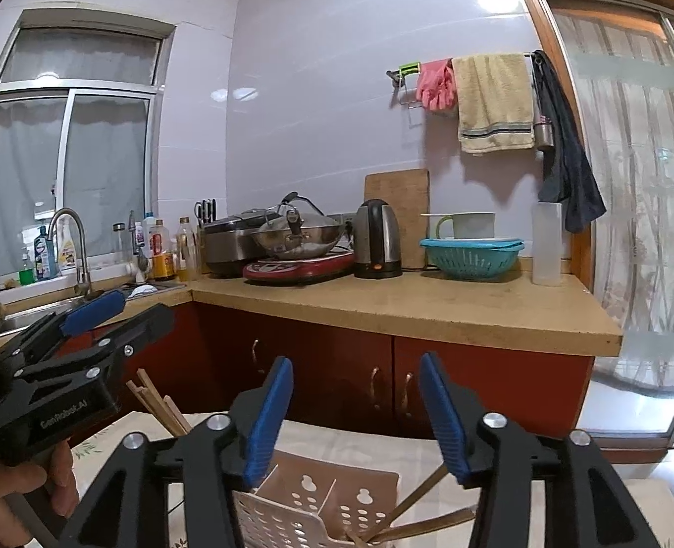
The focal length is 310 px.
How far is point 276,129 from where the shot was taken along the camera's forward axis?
138.0 centimetres

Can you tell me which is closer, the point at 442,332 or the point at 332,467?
the point at 332,467

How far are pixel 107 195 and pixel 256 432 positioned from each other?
1760mm

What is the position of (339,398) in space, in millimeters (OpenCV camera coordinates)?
(4, 279, 647)

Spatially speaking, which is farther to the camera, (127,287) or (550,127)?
(127,287)

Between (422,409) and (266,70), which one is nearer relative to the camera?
(422,409)

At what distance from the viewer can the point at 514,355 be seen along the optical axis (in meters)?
0.42

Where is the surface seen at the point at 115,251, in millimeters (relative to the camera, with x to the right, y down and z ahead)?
(-1138, -127, 1248)

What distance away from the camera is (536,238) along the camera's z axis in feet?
2.12

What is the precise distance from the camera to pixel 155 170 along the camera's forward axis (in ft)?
4.34

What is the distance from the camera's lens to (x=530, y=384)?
406mm

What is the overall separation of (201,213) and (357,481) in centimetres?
128.0

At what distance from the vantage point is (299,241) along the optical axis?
897 mm

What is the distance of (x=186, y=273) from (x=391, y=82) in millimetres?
1111

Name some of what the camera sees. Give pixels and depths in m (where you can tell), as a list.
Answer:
- cloth (535, 543)
- holder (313, 533): 0.182 m

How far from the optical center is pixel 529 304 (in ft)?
1.64

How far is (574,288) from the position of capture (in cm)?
57.6

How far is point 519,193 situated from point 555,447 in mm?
980
